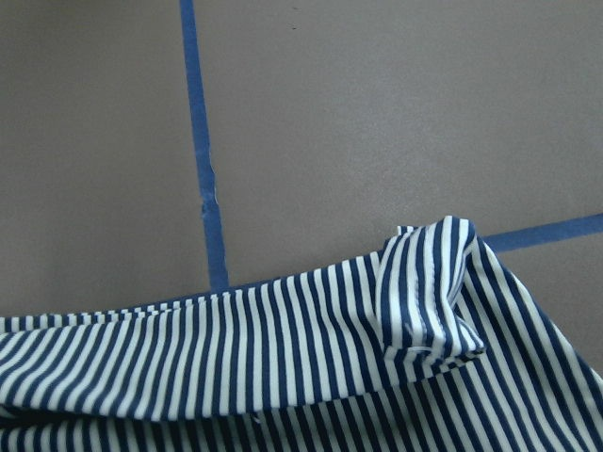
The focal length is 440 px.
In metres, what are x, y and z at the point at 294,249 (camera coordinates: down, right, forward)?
(0.013, -0.004, 0.232)

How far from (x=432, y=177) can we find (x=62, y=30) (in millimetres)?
287

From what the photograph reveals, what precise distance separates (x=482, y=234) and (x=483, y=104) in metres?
0.090

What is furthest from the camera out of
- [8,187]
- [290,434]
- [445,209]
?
[8,187]

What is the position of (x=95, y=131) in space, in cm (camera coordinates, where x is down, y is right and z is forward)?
(-5.9, -13.1, 27.6)

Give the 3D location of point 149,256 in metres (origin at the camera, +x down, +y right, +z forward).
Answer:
(0.017, -0.083, 0.235)

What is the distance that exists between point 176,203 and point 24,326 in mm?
97

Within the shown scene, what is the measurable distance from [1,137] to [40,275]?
0.355 ft

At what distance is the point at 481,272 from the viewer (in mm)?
206

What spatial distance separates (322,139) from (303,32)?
94mm

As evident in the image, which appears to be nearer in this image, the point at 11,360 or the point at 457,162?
the point at 11,360

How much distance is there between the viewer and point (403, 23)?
0.305m

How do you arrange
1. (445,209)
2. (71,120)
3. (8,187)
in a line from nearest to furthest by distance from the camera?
(445,209) → (8,187) → (71,120)

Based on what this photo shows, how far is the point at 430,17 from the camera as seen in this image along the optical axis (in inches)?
12.05

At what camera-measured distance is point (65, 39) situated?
0.316m

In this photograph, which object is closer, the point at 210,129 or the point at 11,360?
the point at 11,360

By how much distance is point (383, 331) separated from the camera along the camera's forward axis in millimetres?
188

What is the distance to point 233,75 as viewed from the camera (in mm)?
291

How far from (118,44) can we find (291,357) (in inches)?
10.00

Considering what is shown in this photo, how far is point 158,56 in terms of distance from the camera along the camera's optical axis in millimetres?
303

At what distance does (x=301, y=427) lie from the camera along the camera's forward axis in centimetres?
18.8

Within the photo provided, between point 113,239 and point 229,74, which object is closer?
point 113,239

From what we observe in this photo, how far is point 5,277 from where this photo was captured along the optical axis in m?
0.234
